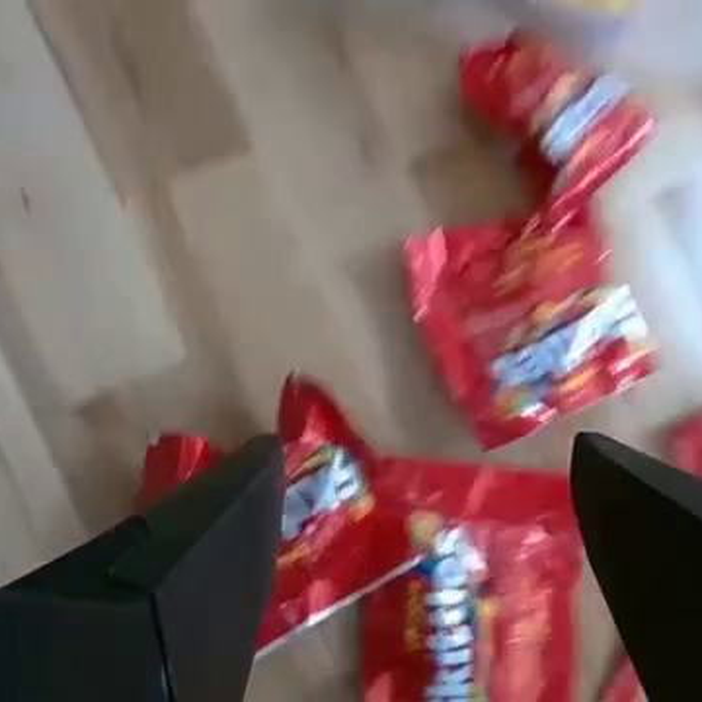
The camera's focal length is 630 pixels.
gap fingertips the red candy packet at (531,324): 102 mm
